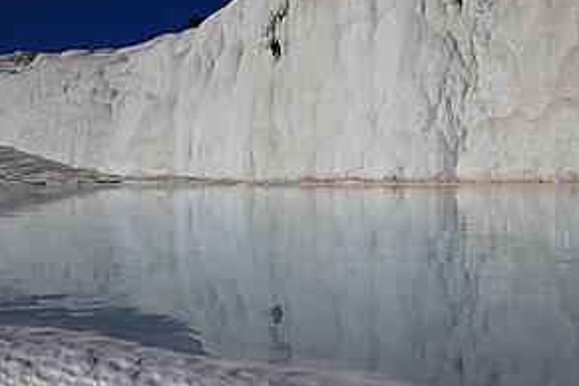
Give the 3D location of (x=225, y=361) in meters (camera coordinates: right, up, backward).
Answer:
(-0.13, -0.33, -1.41)

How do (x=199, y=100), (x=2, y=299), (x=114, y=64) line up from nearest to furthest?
(x=2, y=299) → (x=199, y=100) → (x=114, y=64)

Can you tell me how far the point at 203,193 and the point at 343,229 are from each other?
16.5 ft

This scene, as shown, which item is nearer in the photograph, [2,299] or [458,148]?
[2,299]

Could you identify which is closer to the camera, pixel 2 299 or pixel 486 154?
pixel 2 299

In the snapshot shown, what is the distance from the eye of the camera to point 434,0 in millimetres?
10149

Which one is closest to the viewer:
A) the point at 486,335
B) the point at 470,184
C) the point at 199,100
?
the point at 486,335

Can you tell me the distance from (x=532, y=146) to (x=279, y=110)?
473cm

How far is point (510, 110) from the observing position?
30.8ft

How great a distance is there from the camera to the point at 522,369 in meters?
1.39

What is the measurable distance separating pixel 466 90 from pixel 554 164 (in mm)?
1649

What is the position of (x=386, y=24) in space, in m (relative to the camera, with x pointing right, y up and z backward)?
(1.41, 2.47, -10.75)

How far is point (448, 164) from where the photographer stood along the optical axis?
990 cm

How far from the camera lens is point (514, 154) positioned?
916cm

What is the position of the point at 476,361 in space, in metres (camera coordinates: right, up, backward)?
(0.36, -0.32, -1.44)

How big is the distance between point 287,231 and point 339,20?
26.9ft

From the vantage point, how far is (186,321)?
5.85ft

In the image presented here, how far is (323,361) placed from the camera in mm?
1437

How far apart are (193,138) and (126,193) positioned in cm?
512

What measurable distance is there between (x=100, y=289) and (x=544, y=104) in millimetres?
7858

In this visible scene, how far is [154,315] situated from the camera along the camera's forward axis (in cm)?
186

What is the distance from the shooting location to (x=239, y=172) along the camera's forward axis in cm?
1308

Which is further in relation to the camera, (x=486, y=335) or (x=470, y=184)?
(x=470, y=184)
